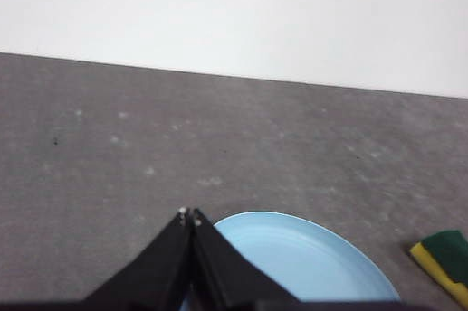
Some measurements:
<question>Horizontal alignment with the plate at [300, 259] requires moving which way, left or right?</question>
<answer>Right!</answer>
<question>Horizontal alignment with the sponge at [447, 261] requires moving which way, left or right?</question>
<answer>Right!</answer>
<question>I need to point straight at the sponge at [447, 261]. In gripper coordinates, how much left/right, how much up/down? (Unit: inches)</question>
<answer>It's 10.8 inches to the right and 8.0 inches down.</answer>
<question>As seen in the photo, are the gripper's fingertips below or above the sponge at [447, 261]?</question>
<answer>In the photo, the gripper's fingertips are above the sponge at [447, 261].</answer>
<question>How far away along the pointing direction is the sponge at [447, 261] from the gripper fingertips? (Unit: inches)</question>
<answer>About 9.8 inches along the axis.</answer>
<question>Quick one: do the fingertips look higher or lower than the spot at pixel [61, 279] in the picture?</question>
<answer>In the picture, the fingertips appear higher than the spot at pixel [61, 279].</answer>
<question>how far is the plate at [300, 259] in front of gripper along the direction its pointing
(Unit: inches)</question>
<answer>It's 9.6 inches.</answer>
